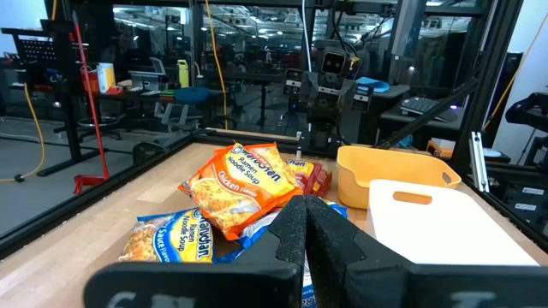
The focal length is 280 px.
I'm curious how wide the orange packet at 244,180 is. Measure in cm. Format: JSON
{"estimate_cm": 13.5}
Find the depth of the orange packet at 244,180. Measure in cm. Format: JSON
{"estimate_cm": 36.8}
